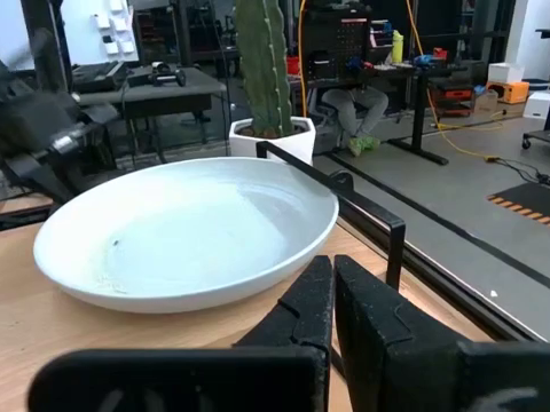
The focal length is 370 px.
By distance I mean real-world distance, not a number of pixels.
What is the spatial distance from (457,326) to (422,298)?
1.99 inches

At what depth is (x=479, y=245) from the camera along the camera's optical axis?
189.0 cm

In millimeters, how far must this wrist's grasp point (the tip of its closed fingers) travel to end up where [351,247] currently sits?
143

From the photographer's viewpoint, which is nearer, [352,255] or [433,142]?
[352,255]

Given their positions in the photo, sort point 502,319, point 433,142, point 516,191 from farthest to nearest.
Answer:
point 433,142
point 516,191
point 502,319

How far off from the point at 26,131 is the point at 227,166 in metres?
0.201

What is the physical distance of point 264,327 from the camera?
0.211 feet

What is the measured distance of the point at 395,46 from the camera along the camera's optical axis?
8.892 feet

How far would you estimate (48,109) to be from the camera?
38.7 centimetres

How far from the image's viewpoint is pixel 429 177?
8.933ft

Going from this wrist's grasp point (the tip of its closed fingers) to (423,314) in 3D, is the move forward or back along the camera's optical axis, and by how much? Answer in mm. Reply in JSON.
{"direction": "back", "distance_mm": 41}

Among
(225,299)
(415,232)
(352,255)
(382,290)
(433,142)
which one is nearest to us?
(382,290)

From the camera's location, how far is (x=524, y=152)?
3.038 m

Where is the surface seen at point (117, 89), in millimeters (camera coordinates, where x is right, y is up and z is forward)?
(-389, 289, 943)

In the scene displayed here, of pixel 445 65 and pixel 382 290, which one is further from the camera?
pixel 445 65

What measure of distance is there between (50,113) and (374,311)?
418mm

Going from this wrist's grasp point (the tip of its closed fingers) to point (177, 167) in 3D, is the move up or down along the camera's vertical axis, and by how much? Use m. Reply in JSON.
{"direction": "up", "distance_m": 0.053}

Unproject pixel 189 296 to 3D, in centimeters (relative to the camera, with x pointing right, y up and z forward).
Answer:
(-4.0, -4.3, 17.9)

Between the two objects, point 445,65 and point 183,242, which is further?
point 445,65

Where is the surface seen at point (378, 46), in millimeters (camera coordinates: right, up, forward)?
(717, 1100, 2502)

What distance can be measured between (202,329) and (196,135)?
3535mm

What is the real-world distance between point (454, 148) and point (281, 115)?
317.1 centimetres

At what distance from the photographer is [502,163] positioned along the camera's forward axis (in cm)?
287.7

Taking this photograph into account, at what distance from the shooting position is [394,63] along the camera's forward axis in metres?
2.653

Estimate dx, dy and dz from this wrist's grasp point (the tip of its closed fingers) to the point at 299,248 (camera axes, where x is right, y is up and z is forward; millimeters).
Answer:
(-1, -9, 128)

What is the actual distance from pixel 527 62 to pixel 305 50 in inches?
152.32

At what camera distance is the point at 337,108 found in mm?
3191
